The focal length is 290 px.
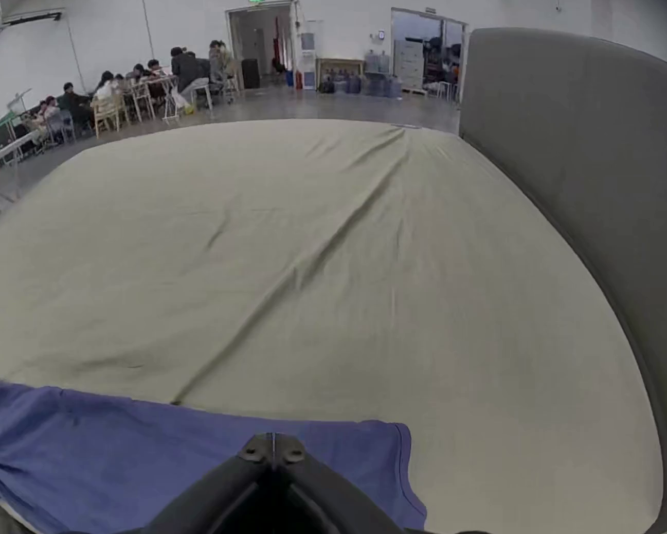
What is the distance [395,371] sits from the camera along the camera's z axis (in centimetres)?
31.3

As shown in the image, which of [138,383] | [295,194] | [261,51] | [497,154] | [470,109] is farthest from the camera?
[261,51]

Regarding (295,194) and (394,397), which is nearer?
(394,397)

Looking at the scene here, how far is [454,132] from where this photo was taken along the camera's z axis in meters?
3.83

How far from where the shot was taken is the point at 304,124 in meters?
1.11

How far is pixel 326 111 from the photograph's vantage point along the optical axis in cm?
405.4

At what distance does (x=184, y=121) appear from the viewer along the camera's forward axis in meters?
3.77

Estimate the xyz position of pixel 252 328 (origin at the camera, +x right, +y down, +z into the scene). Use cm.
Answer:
(-9.8, 7.4, 34.1)

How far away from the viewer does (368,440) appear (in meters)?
0.24

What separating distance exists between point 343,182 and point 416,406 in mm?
517

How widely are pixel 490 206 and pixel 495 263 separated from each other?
246 mm

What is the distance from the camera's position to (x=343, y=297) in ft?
1.29

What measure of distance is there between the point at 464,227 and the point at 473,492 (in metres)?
0.47

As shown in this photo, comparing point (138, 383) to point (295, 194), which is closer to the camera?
point (138, 383)

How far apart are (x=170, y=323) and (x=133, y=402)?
0.407 feet

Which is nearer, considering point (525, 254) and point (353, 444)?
point (353, 444)

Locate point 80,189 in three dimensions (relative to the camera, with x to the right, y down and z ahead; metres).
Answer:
(-0.827, -0.304, 0.717)

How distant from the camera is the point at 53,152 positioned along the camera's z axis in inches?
152.91

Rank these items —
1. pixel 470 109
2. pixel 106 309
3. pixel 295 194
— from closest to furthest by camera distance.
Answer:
pixel 106 309 < pixel 295 194 < pixel 470 109

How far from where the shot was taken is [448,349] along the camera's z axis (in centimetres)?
34.1

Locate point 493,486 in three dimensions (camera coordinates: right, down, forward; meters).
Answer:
(0.178, 0.208, 0.215)

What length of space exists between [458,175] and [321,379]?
0.72 m

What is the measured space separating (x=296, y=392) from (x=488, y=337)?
264 mm
